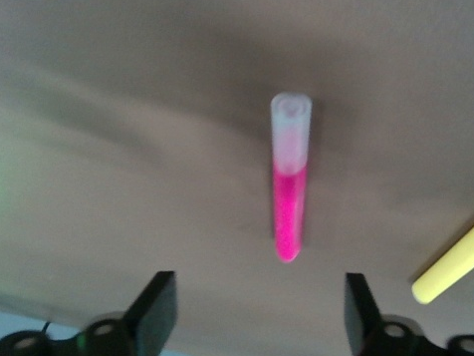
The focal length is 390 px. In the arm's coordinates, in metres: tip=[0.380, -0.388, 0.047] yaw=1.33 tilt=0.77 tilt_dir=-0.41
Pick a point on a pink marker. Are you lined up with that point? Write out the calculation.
Pink marker: pixel (291, 107)
Going straight down, the gripper lands at: (278, 205)
Gap right in the picture ≈ 0.006 m
Gap up in the picture ≈ 0.065 m
Picture right, in the arm's axes = (cos(yaw), sin(yaw)) = (cos(1.33), sin(1.33)) = (0.238, 0.971)
Picture up, in the arm's axes = (-sin(yaw), cos(yaw)) = (-0.971, 0.238)
Move = gap right × picture right + gap up × picture up = 0.006 × (0.238, 0.971) + 0.065 × (-0.971, 0.238) = (-0.062, 0.021) m
Goal = tip + move = (0.380, -0.388) + (-0.062, 0.021) = (0.318, -0.367) m
Length of the move = √((-0.062)² + 0.021²) = 0.065 m
Lined up (within 0.02 m)? 0.065 ≥ 0.02, so no
